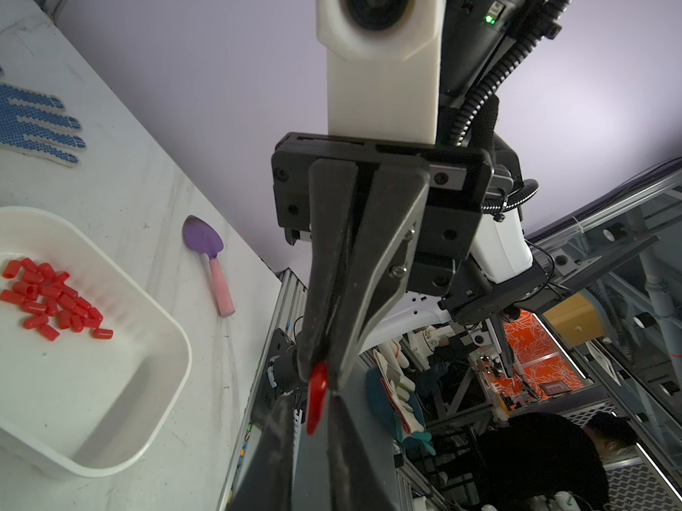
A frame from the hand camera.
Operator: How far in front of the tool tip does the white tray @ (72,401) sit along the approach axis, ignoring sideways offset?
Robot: 14.0 centimeters
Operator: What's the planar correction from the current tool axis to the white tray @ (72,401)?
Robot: left 25.1 centimeters; down 18.1 centimeters
